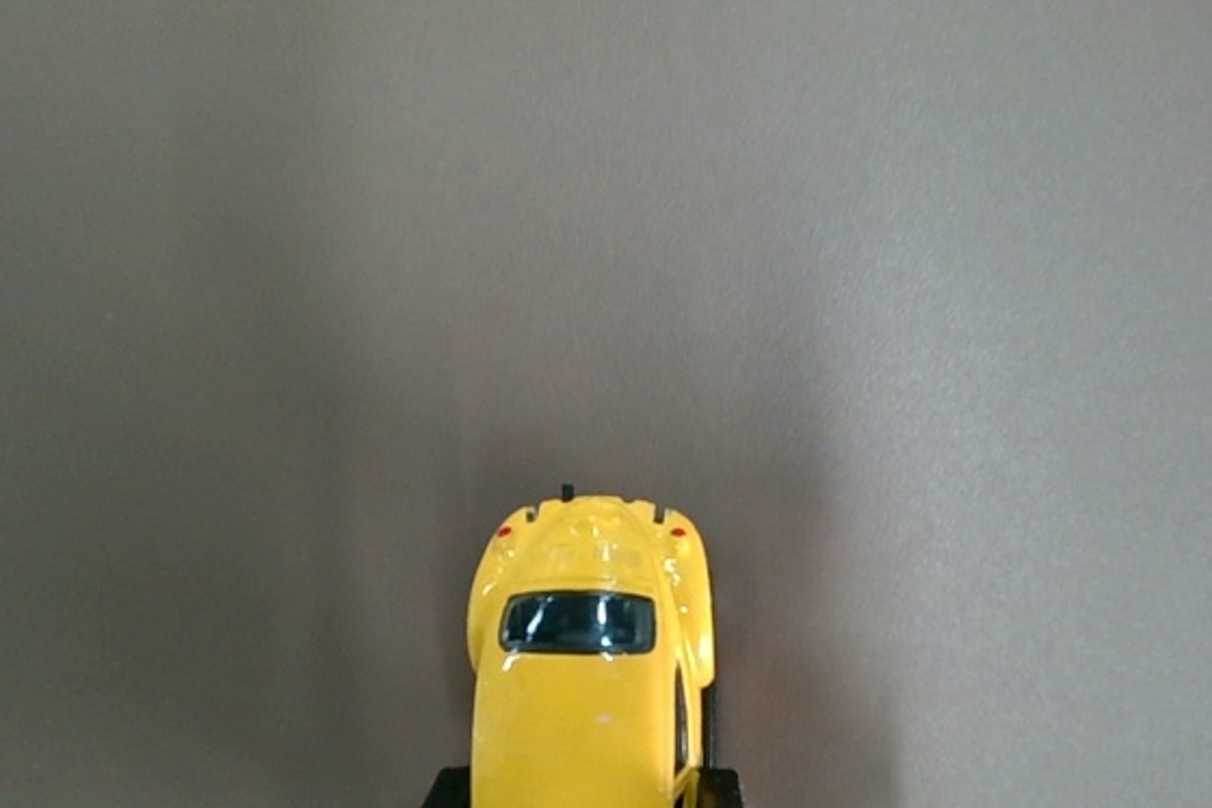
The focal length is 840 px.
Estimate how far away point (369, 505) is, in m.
0.17
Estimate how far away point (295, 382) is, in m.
0.17
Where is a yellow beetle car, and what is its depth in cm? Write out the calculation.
Location: (591, 622)
Edge pixels: (472, 748), (702, 748)
Size in the image = 702 − 472 = 230 px
True size ≈ 4.0 cm
Distance from the camera = focal length × true size ÷ size in the image = 840 × 4.0 ÷ 230 = 14.6 cm
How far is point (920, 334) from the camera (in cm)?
15.9
